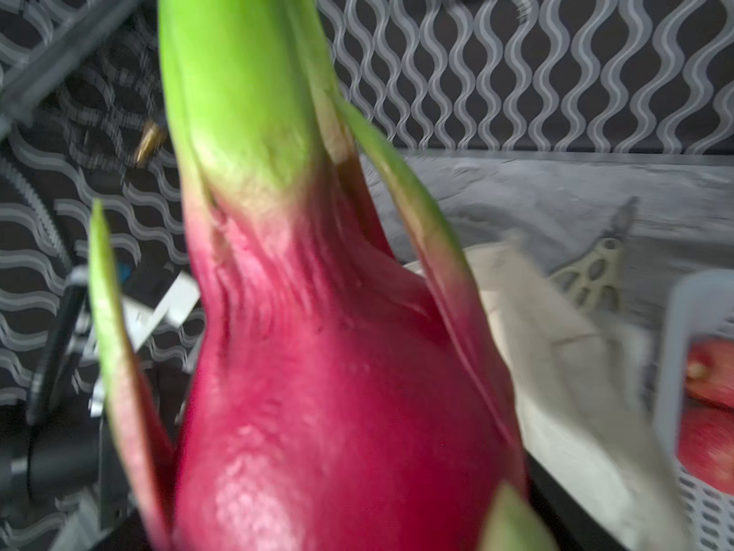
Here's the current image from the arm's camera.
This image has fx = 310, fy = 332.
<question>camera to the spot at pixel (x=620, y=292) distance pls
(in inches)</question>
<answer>15.1 inches</answer>
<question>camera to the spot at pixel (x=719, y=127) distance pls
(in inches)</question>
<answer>16.4 inches</answer>
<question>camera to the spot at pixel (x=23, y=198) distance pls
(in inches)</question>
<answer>15.3 inches</answer>
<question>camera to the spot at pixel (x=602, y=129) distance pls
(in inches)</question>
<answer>18.8 inches</answer>
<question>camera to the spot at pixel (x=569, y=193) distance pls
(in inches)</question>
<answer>18.4 inches</answer>
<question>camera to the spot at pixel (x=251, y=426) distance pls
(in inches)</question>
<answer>2.1 inches</answer>
